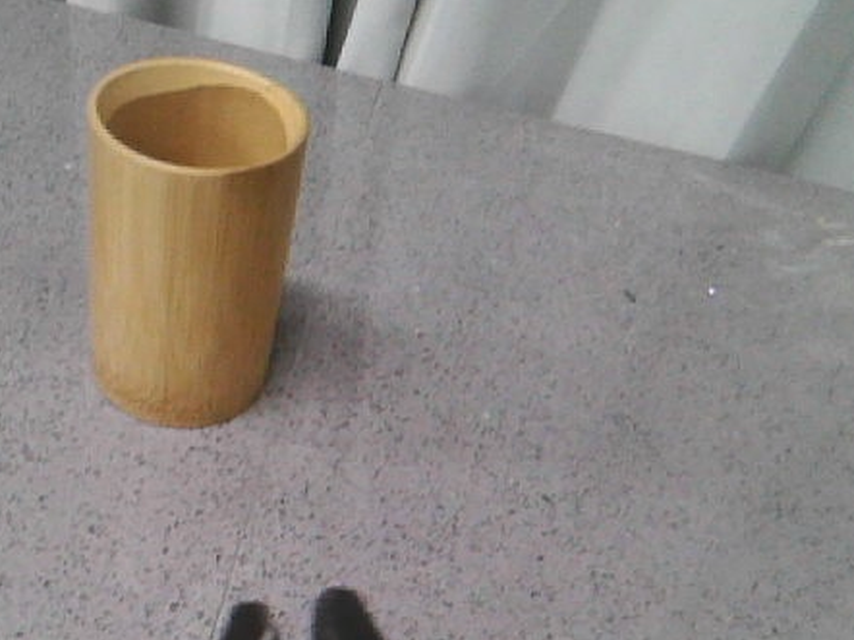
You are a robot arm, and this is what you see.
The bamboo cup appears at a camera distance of 0.390 m.
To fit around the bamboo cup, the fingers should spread 0.074 m.
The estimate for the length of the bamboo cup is 0.147 m.
